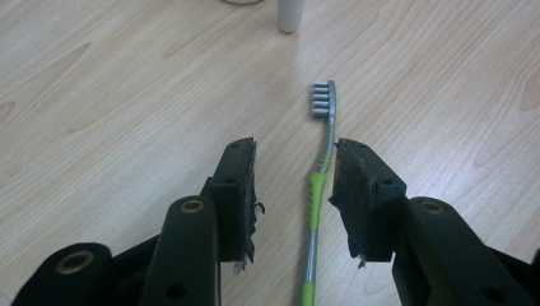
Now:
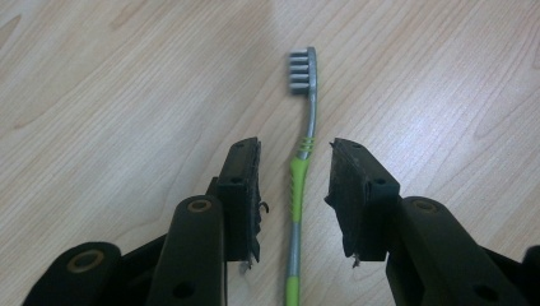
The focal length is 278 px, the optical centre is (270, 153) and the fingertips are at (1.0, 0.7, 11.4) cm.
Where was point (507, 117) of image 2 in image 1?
[502, 150]
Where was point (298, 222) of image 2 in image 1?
[315, 230]
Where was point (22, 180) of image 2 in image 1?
[66, 178]
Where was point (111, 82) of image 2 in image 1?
[157, 99]
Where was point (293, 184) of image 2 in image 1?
[312, 195]
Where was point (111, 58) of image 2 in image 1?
[160, 79]
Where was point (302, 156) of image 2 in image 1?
[321, 170]
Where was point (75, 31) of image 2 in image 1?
[133, 57]
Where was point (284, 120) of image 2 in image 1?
[305, 140]
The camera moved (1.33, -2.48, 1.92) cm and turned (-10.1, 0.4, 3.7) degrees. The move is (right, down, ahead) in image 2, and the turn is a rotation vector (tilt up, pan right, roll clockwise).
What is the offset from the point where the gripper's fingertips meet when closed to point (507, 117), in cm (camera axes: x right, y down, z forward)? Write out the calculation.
In image 1: (502, 150)
Lens distortion: small
With the camera's turn undone = (502, 150) rotated by (10.1, -0.4, -3.7) degrees = (502, 85)
Parallax in y = 85 − 117 = -32 px
Pixels from centre = 85 − 153 = -68 px
Depth = (focal length × move down − pixels from centre × move ahead) / parallax = (278 × (-2.48) − (-68) × 1.92) / (-32) = (-689.44 − (-130.56)) / (-32) = -558.88 / (-32) = 17.5 cm
Right of the camera ≈ 15.2 cm
Down from the camera ≈ -2.2 cm
From the fingertips = (right, down, depth) − fingertips = (15.2, -2.2, 17.5) − (1.0, 0.7, 11.4) = (14.2, -2.9, 6.1) cm
Would the fingertips close on that exact spot? no
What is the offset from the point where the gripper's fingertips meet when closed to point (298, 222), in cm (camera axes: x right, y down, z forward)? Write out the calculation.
In image 1: (315, 230)
Lens distortion: small
With the camera's turn undone = (315, 230) rotated by (10.1, -0.4, -3.7) degrees = (315, 176)
Parallax in y = 176 − 222 = -46 px
Pixels from centre = 176 − 153 = 23 px
Depth = (focal length × move down − pixels from centre × move ahead) / parallax = (278 × (-2.48) − 23 × 1.92) / (-46) = (-689.44 − 44.16) / (-46) = -733.6 / (-46) = 15.9 cm
Right of the camera = (x − centre x) × depth / focal length = (298 − 270) × 15.9 / 278 = 1.6 cm
Down from the camera = (y − centre y) × depth / focal length = (222 − 153) × 15.9 / 278 = 3.9 cm
From the fingertips = (right, down, depth) − fingertips = (1.6, 3.9, 15.9) − (1.0, 0.7, 11.4) = (0.6, 3.2, 4.5) cm
Would the fingertips close on that exact spot? no
